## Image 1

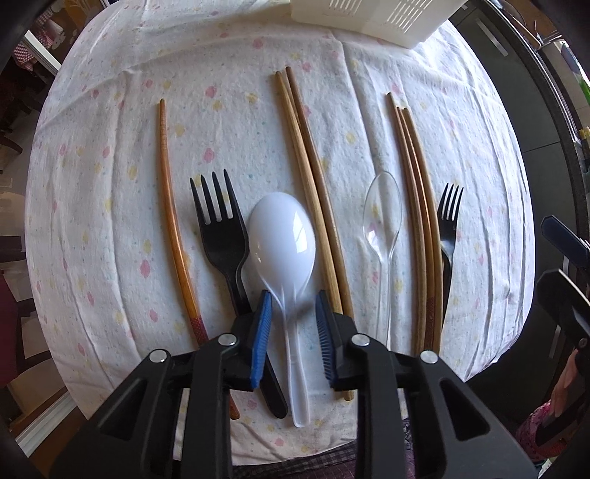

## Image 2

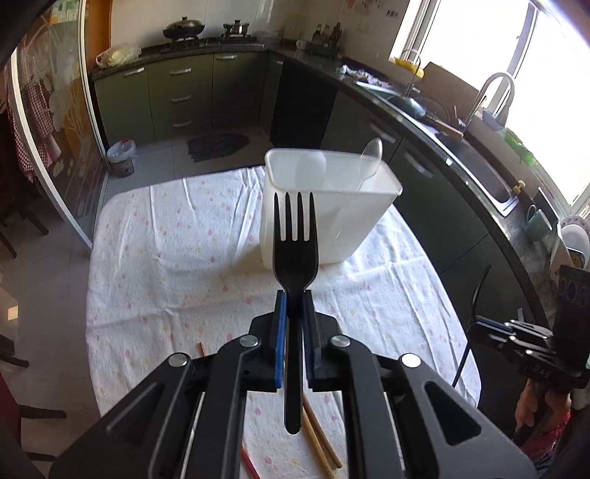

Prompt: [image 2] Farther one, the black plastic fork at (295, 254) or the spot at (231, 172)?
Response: The spot at (231, 172)

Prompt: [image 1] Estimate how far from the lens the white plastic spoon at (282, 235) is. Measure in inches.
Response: 4.9 inches

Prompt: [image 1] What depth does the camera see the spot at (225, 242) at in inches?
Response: 4.9 inches

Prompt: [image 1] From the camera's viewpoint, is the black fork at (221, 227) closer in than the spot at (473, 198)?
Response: Yes

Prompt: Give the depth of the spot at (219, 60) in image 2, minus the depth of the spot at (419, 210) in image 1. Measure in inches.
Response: 39.1 inches

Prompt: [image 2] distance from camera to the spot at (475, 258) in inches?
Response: 19.5 inches

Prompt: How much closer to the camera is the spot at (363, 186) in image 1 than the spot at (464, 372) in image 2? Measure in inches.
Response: 5.0 inches

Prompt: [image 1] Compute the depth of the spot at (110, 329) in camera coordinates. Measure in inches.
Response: 4.4 inches

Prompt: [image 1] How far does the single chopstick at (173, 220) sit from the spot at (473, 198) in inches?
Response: 9.3 inches

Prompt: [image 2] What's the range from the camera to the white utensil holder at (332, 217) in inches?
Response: 9.3 inches

